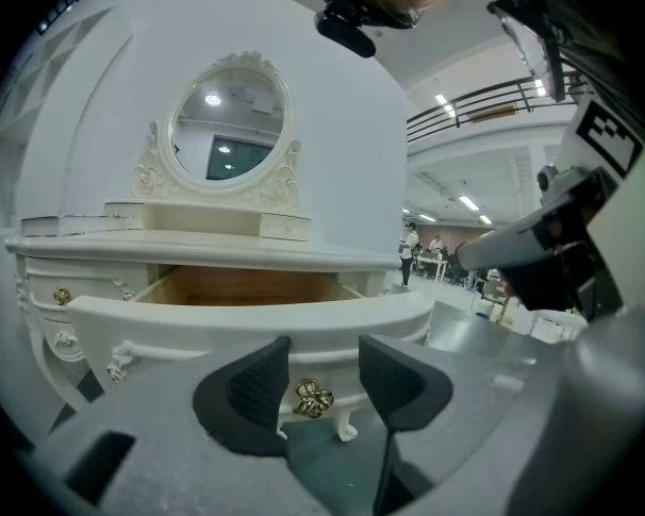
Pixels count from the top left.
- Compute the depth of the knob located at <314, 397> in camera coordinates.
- 9.7 cm
